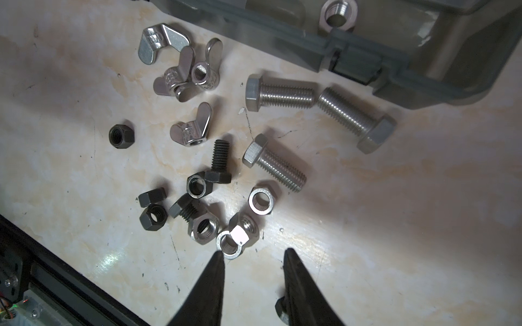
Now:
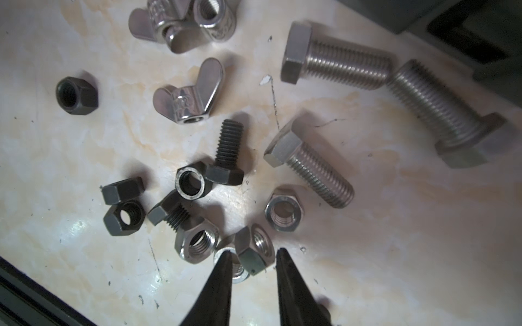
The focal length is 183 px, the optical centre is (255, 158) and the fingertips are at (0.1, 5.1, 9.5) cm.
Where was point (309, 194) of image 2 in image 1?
[280, 186]
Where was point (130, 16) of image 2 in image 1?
[154, 82]
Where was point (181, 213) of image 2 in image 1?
[191, 209]
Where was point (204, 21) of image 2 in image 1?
[198, 81]
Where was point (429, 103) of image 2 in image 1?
[341, 112]
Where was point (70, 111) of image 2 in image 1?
[117, 147]
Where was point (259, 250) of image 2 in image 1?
[247, 230]
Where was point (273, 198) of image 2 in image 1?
[253, 191]
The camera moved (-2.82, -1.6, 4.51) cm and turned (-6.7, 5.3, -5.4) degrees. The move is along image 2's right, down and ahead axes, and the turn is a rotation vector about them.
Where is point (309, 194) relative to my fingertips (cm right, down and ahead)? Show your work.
Match in image 1: (280, 186)
Lens distortion: small
Without the rotation = (280, 186) rotated by (6.7, -5.3, 5.4) degrees = (261, 166)
Disparity in x = 261 - 309 = -48 px
Pixels from centre = 261 - 255 = 6 px
Depth = (focal length * move right - pixels from centre * move ahead) / disparity = (183 * (-2.82) - 6 * 4.51) / (-48) = (-516.06 - 27.06) / (-48) = -543.12 / (-48) = 11.3 cm
Right of the camera = (x - centre x) * depth / focal length = (309 - 255) * 11.3 / 183 = 3.3 cm
Down from the camera = (y - centre y) * depth / focal length = (194 - 158) * 11.3 / 183 = 2.2 cm
From the fingertips = (right, down, depth) - fingertips = (3.3, 2.2, 11.3) - (0.1, 5.1, 9.5) = (3.2, -2.9, 1.8) cm
Between the fingers? no
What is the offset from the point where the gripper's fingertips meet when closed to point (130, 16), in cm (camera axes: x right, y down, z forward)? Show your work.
Match in image 1: (154, 82)
Lens distortion: small
Without the rotation = (154, 82) rotated by (6.7, -5.3, 5.4) degrees = (133, 39)
Disparity in y = 39 - 16 = 23 px
Pixels from centre = 39 - 158 = -119 px
Depth = (focal length * move down - pixels from centre * move ahead) / disparity = (183 * (-1.6) - (-119) * 4.51) / 23 = (-292.8 - (-536.69)) / 23 = 243.89 / 23 = 10.6 cm
Right of the camera ~ -7.3 cm
Down from the camera ~ -7.7 cm
From the fingertips = (right, down, depth) - fingertips = (-7.3, -7.7, 10.6) - (0.1, 5.1, 9.5) = (-7.4, -12.8, 1.1) cm
Between the fingers? no
